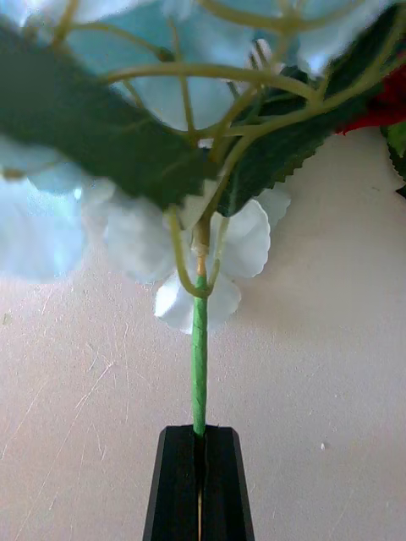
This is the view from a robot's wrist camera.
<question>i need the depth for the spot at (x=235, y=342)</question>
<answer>131 millimetres</answer>
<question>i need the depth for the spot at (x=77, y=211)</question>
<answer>133 millimetres</answer>
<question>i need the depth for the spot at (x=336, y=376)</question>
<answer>131 millimetres</answer>
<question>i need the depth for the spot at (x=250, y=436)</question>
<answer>127 millimetres</answer>
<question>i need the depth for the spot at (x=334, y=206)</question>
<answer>140 millimetres</answer>
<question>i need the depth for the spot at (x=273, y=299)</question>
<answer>134 millimetres</answer>
